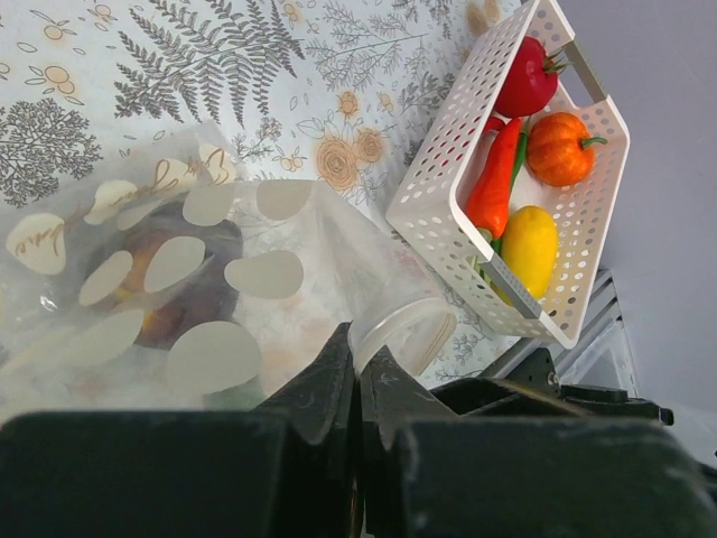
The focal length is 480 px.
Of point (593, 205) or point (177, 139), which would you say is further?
point (593, 205)

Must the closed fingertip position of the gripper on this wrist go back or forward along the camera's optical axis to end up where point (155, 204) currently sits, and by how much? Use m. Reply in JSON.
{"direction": "forward", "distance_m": 0.134}

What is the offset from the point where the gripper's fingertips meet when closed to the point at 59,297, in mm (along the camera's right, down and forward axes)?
(-159, -5, 108)

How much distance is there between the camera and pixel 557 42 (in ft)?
1.630

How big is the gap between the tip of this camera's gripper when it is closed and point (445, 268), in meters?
0.289

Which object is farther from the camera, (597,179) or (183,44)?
(597,179)

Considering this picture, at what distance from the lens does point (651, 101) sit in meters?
0.579

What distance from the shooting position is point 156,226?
27.1 cm

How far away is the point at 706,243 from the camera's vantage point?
593 mm

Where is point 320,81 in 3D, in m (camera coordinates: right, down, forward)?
(-0.030, -0.151, 0.389)

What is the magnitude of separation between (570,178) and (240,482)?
0.577 m

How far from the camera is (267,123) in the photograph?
0.354 m

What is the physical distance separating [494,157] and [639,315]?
0.380 meters

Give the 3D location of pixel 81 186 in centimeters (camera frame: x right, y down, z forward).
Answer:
(-15.6, -4.6, 27.2)

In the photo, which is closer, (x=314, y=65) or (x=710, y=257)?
(x=314, y=65)

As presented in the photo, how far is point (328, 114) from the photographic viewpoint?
1.283 feet

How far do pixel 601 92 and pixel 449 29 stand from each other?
0.180 metres

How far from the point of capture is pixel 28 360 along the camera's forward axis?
0.246 m

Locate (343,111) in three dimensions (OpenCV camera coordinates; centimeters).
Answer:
(-1.2, -13.0, 40.0)

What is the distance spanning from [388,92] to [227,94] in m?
0.158

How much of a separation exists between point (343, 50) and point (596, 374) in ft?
1.672

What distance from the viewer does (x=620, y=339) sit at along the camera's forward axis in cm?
68.0

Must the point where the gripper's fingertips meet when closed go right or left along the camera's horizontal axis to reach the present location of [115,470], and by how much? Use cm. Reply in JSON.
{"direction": "left", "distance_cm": 1.6}

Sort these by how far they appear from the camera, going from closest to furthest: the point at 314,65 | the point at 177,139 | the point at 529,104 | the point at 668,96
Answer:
the point at 177,139
the point at 314,65
the point at 529,104
the point at 668,96

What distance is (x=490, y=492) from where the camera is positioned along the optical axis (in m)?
0.031

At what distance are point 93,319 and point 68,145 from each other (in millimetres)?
100

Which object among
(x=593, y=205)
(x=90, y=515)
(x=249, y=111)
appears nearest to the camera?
(x=90, y=515)
